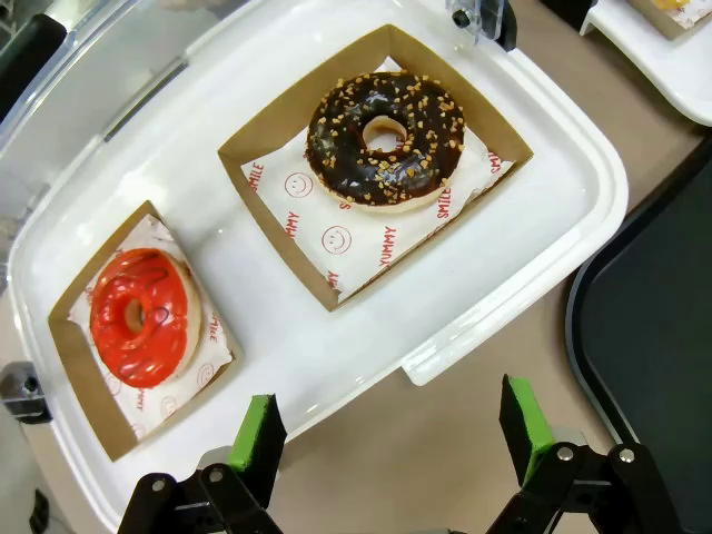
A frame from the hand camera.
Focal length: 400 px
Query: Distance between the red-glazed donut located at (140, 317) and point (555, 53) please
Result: 34.9 centimetres or so.
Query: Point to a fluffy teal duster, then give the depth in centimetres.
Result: This image doesn't seem to have a fluffy teal duster in it.
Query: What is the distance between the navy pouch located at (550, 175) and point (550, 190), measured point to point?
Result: I can't spot any navy pouch.
